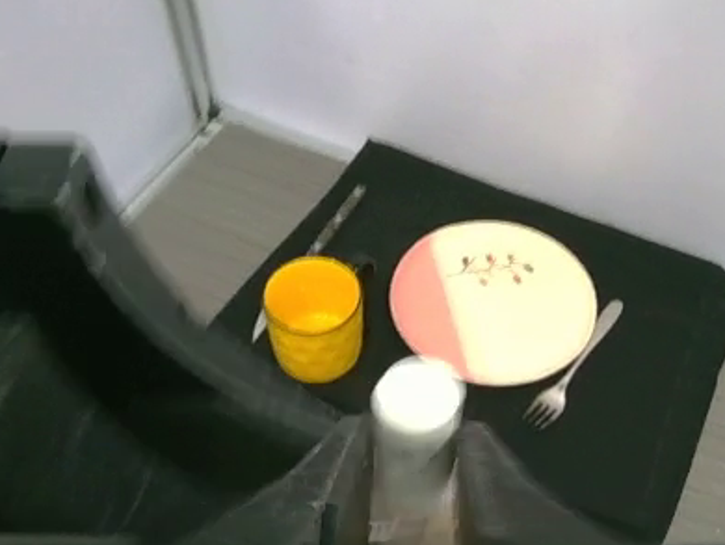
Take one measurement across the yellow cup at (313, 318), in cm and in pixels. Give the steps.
Physical span ≈ 11.3 cm
Opposite edges: (313, 257), (313, 382)
Apparent span = 382 - 257 = 125 px
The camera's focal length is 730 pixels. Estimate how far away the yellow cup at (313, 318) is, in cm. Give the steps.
Distance = focal length × physical span / apparent span = 730 × 11.3 / 125 = 66.0 cm
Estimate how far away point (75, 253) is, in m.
0.12
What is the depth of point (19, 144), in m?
0.12
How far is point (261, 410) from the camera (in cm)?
14.7
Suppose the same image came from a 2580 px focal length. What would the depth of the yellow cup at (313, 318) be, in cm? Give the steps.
Distance = focal length × physical span / apparent span = 2580 × 11.3 / 125 = 233.2 cm
